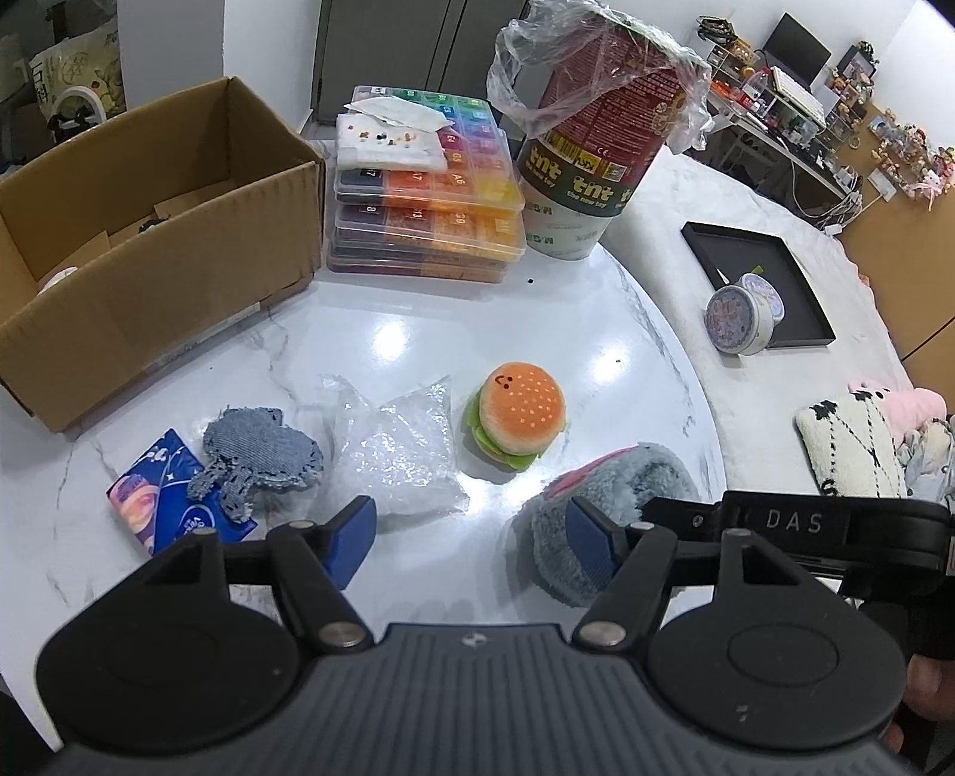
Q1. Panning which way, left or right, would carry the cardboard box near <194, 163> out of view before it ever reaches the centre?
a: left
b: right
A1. b: right

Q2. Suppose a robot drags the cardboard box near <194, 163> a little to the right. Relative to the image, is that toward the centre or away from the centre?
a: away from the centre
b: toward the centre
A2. b: toward the centre

